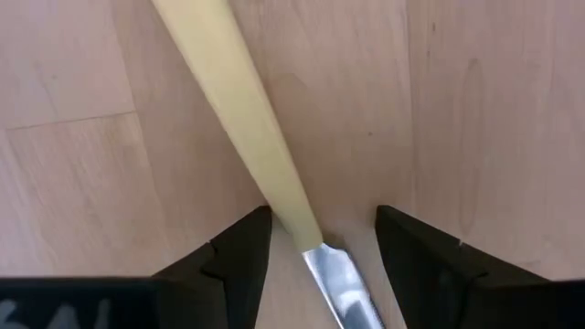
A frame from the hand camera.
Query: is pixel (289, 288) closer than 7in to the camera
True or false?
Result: true
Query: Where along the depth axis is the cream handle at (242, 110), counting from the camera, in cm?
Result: 9.0cm
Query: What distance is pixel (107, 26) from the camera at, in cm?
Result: 8.6cm
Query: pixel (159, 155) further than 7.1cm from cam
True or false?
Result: true
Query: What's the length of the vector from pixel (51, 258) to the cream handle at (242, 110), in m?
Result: 0.087m
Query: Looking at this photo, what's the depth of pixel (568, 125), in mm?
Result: 96mm
